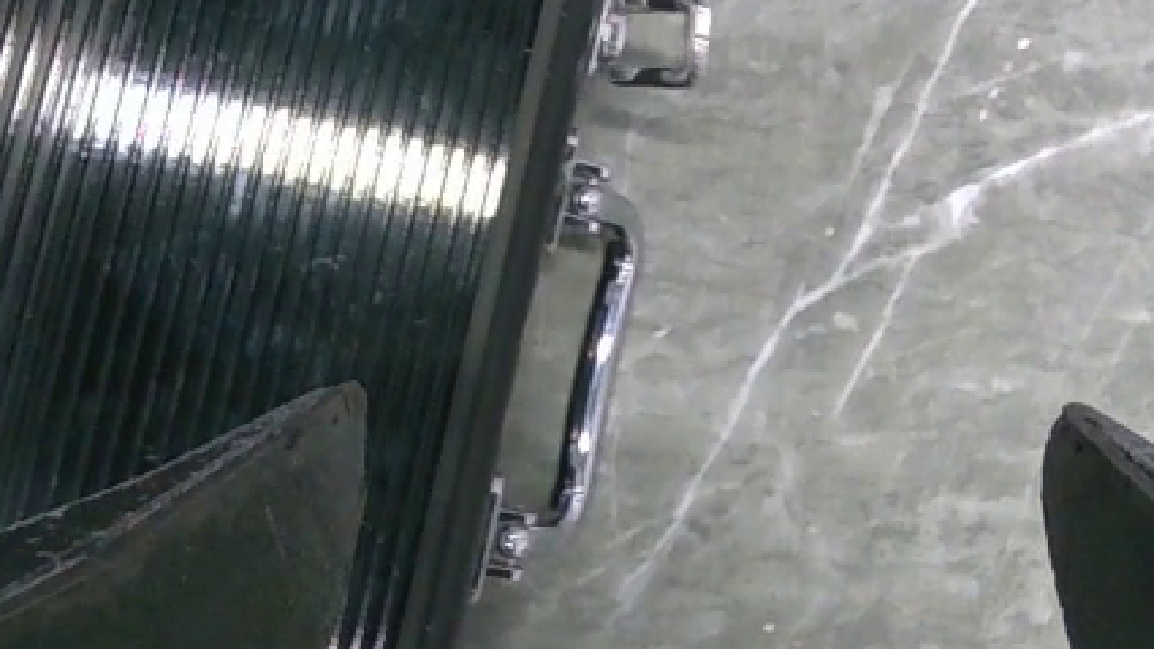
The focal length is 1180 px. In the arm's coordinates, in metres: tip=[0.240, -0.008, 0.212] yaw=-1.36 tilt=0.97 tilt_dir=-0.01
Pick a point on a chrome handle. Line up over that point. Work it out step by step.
Chrome handle: pixel (598, 357)
Where the gripper would land: (516, 368)
Offset right in the picture ≈ 0.023 m
Offset up in the picture ≈ 0.004 m
Picture right, in the arm's axes = (cos(yaw), sin(yaw)) = (cos(-1.36), sin(-1.36)) = (0.209, -0.978)
Picture up, in the arm's axes = (-sin(yaw), cos(yaw)) = (0.978, 0.209)
Move = offset right × picture right + offset up × picture up = 0.023 × (0.209, -0.978) + 0.004 × (0.978, 0.209) = (0.009, -0.022) m
New position = tip + move = (0.240, -0.008) + (0.009, -0.022) = (0.249, -0.030) m
Distance to move = √(0.009² + (-0.022)²) = 0.024 m
Already lined up (within 0.02 m)? 0.024 ≥ 0.02, so no
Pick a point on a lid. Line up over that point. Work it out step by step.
Lid: pixel (61, 134)
Where the gripper would land: (516, 368)
Offset right in the picture ≈ -0.106 m
Offset up in the picture ≈ 0.052 m
Picture right, in the arm's axes = (cos(yaw), sin(yaw)) = (cos(-1.36), sin(-1.36)) = (0.209, -0.978)
Picture up, in the arm's axes = (-sin(yaw), cos(yaw)) = (0.978, 0.209)
Move = offset right × picture right + offset up × picture up = -0.106 × (0.209, -0.978) + 0.052 × (0.978, 0.209) = (0.029, 0.115) m
New position = tip + move = (0.240, -0.008) + (0.029, 0.115) = (0.269, 0.107) m
Distance to move = √(0.029² + 0.115²) = 0.119 m
Already lined up (within 0.02 m)? 0.119 ≥ 0.02, so no
